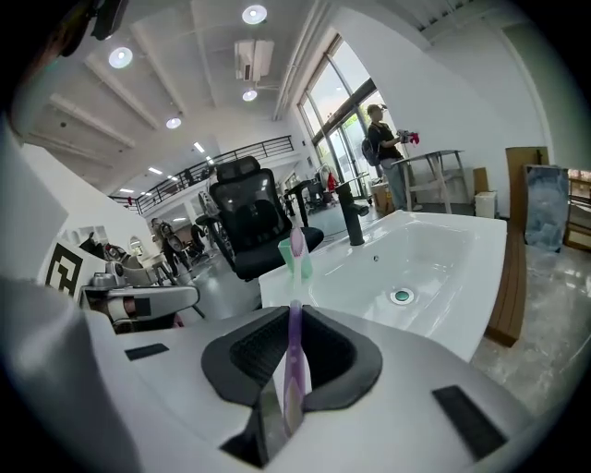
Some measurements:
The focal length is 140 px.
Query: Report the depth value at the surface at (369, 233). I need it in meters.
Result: 0.416 meters
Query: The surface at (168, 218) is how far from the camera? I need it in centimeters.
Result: 407.0 centimeters
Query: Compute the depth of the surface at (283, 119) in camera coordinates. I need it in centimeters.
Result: 497.6 centimeters
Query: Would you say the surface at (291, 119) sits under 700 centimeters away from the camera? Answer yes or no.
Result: Yes
